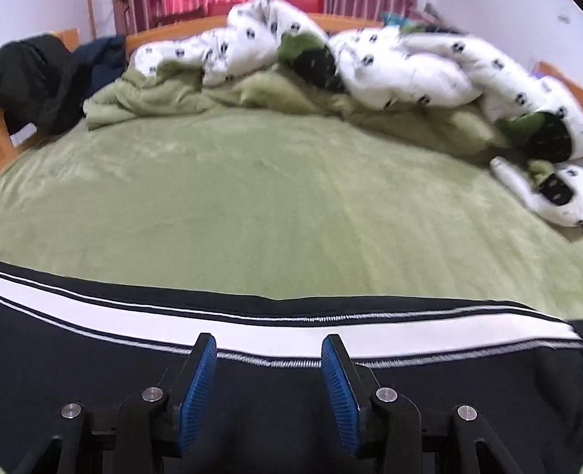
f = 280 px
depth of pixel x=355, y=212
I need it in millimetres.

Approximately 373 mm

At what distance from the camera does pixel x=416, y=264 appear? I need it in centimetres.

Approximately 31.1 cm

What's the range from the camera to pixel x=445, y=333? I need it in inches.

Approximately 8.2 in

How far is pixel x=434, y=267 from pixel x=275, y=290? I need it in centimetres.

Approximately 19.4 cm

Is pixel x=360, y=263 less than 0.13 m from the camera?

No

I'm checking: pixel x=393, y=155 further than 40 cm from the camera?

Yes

